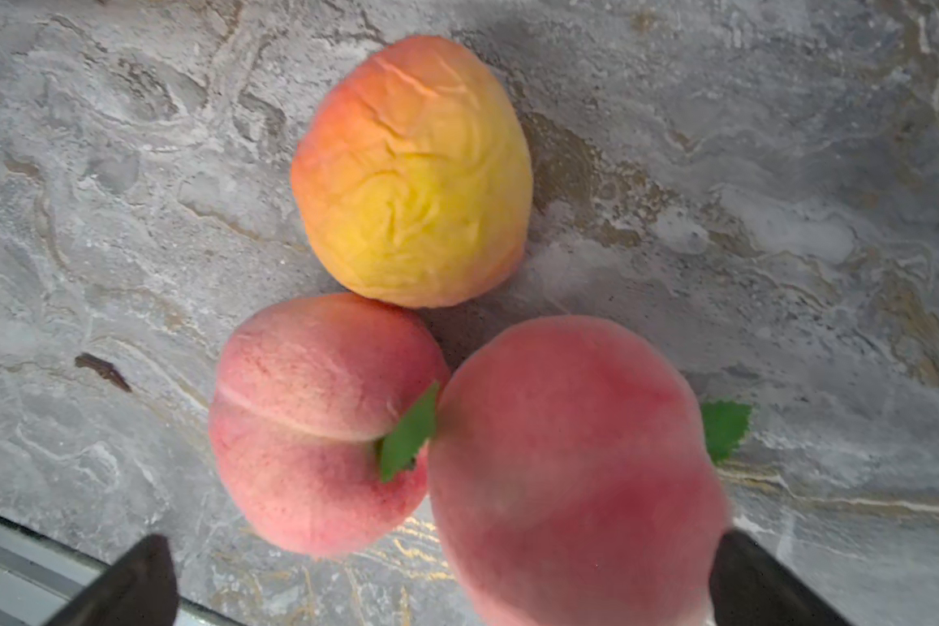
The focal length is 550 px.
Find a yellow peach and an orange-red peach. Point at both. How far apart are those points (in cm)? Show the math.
Yellow peach: pixel (411, 176), depth ≈ 13.5 cm
Orange-red peach: pixel (579, 504), depth ≈ 11.4 cm
Offset across the image ≈ 7.6 cm
Depth offset = 13.5 - 11.4 = 2.1 cm
Total distance = √(offset across the image² + depth offset²) = √(7.6² + 2.1²) = 7.9 cm
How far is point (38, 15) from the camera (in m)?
0.266
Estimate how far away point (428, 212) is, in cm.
13.7
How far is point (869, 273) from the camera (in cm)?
16.1
